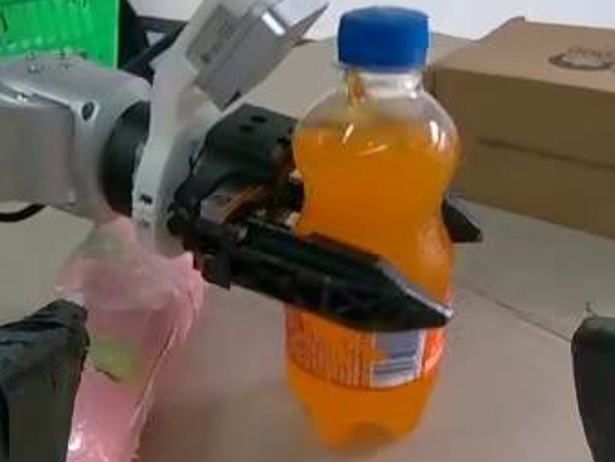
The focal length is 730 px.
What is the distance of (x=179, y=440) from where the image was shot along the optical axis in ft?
0.928

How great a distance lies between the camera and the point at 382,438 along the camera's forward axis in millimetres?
280

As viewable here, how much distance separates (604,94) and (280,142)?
0.195 metres

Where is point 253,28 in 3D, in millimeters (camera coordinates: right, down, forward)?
(-17, -63, 232)

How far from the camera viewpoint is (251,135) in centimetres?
26.3

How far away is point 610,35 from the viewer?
46.1 centimetres

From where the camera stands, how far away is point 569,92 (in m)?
0.386

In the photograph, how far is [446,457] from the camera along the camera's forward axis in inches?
10.65

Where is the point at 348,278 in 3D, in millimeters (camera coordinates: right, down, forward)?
(13, 15, 230)

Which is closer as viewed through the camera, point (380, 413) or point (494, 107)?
point (380, 413)

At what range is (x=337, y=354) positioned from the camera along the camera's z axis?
254 millimetres

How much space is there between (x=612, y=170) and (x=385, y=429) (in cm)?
19.8

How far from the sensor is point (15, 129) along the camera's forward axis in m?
0.260

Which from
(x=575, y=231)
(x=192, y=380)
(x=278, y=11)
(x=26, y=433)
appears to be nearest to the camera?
(x=26, y=433)

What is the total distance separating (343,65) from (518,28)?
0.306 m

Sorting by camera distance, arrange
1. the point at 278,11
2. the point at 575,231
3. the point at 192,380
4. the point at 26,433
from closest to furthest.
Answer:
the point at 26,433
the point at 278,11
the point at 192,380
the point at 575,231

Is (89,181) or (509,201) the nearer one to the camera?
(89,181)

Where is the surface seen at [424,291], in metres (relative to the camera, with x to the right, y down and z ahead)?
(0.038, 0.020, 0.244)

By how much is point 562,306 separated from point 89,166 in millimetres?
228

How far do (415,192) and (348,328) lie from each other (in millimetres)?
49

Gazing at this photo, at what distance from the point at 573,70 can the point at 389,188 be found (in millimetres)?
229

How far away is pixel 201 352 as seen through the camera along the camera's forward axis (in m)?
0.332
